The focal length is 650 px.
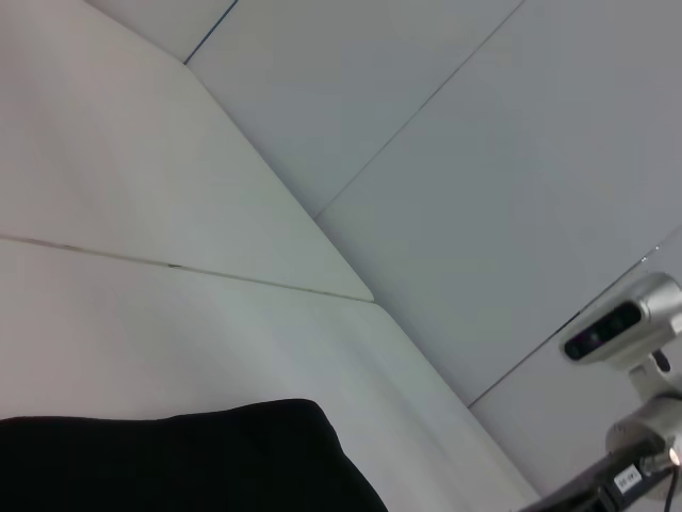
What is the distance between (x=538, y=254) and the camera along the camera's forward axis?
0.864m

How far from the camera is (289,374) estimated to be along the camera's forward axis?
54.8 centimetres

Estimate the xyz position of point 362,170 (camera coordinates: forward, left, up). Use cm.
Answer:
(98.3, -4.4, 13.6)

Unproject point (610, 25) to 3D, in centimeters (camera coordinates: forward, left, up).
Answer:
(84.1, -35.4, 30.1)

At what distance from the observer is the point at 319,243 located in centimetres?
93.0

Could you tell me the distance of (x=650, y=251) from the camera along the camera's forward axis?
31.88 inches

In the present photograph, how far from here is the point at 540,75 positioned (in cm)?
87.6

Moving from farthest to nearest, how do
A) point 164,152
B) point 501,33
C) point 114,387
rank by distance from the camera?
point 501,33 > point 164,152 > point 114,387

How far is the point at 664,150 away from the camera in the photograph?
80.8cm

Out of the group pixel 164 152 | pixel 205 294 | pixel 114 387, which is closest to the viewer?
pixel 114 387

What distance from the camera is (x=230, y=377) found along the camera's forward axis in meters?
0.474

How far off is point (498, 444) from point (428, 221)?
31.7cm

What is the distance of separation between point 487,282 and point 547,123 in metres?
0.226

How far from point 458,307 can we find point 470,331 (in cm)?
3.6

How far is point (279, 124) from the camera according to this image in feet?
3.435

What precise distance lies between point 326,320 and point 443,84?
1.374 feet

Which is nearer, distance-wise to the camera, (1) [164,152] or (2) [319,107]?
(1) [164,152]

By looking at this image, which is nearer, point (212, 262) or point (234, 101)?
point (212, 262)

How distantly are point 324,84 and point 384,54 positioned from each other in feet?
0.341

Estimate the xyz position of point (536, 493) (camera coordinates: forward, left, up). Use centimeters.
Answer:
(82.9, -25.6, -29.6)

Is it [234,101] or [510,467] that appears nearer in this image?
[510,467]

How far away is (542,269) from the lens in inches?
33.90

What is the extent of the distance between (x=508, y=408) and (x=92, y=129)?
0.613m
